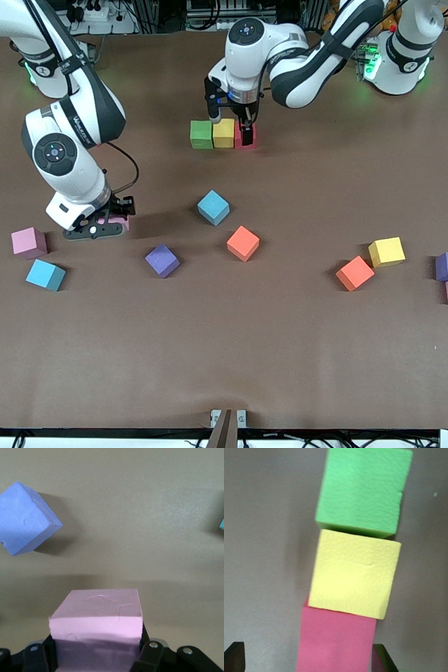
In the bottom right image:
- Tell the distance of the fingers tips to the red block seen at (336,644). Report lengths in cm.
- About 2.3 centimetres.
